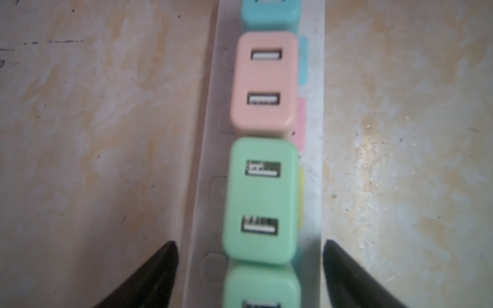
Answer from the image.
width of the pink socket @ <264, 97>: 2.5 cm
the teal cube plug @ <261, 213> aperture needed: 2.5 cm
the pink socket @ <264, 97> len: 4.1 cm
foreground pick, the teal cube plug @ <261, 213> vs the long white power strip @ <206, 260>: The teal cube plug
